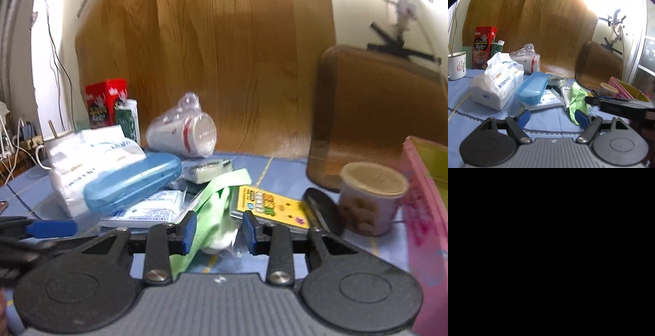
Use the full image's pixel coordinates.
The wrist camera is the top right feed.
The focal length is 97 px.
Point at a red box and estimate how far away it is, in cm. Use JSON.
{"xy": [483, 48], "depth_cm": 28.8}
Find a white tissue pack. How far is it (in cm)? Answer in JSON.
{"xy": [497, 84], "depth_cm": 17.2}
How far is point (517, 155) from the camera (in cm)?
4.1
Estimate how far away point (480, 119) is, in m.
0.136
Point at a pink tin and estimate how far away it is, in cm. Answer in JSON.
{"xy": [620, 89], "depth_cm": 35.1}
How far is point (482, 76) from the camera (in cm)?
14.7
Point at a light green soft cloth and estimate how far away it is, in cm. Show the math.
Pixel: (576, 98)
Edge pixels: (570, 102), (590, 105)
Size in the image = √((590 − 570)² + (105 − 102)²) = 20 px
Real size ≈ 5.1 cm
Depth = focal length × real size ÷ size in the image = 97 × 5.1 ÷ 20 = 24.7 cm
